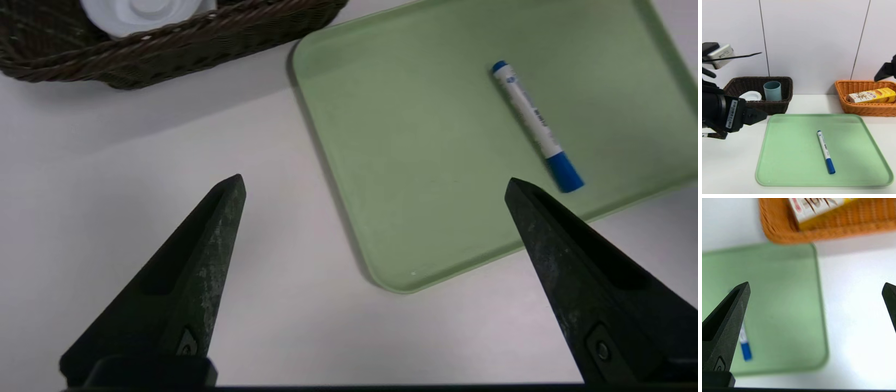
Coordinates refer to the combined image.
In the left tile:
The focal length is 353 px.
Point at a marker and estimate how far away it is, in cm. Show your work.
Location: (536, 126)
Edge pixels: (495, 64), (574, 191)
Size in pixels = sqrt((574 - 495)^2 + (191 - 64)^2) = 150 px
Actual size ≈ 14.5 cm
Depth = focal length * actual size / size in pixels = 353 * 14.5 / 150 = 34.1 cm
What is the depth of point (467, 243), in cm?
32.8
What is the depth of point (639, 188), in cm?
34.4
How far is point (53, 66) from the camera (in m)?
0.242
